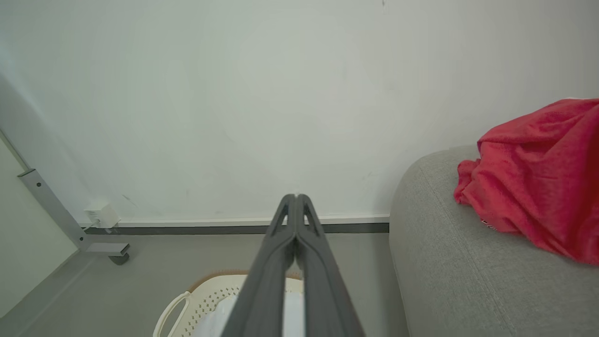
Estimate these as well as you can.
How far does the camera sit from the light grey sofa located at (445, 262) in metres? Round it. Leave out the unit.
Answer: 0.27
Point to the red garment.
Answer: (538, 178)
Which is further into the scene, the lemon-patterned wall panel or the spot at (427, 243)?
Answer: Can't see any lemon-patterned wall panel.
